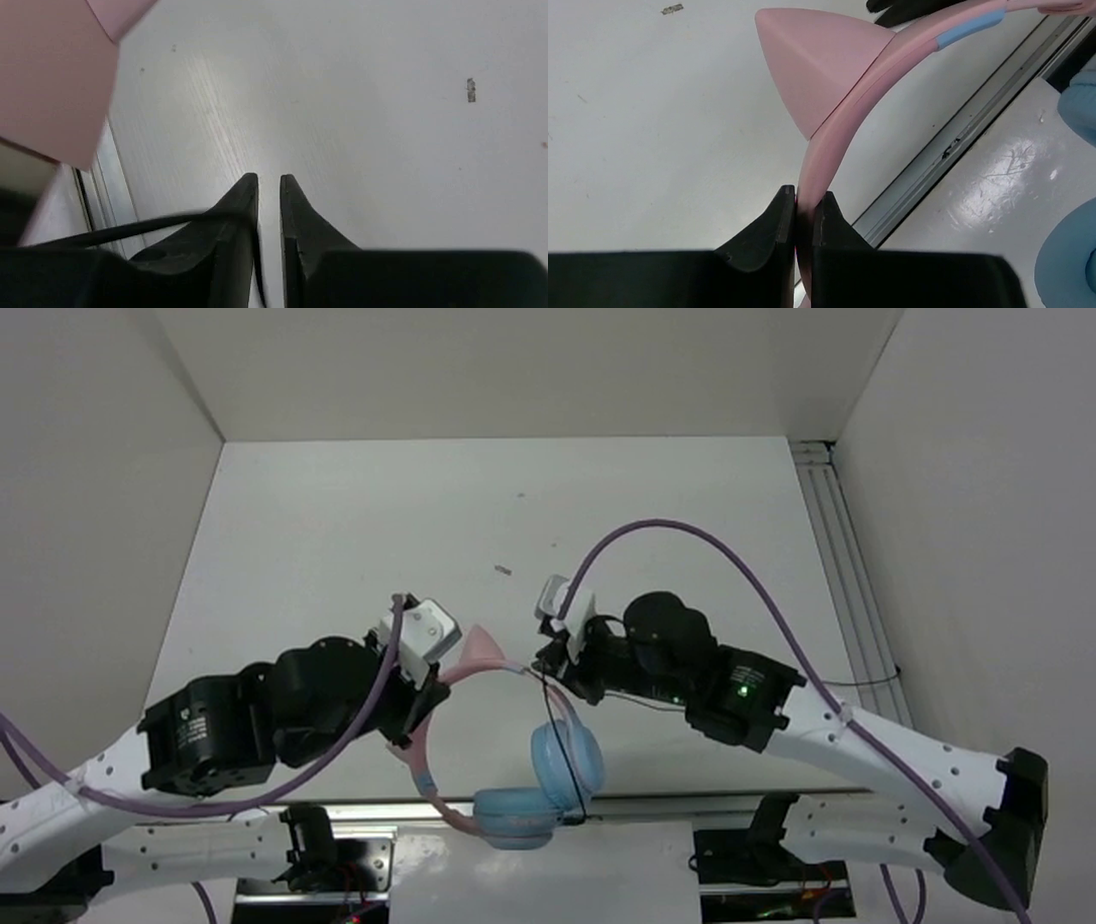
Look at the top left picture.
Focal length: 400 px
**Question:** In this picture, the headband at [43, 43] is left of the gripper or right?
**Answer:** Left

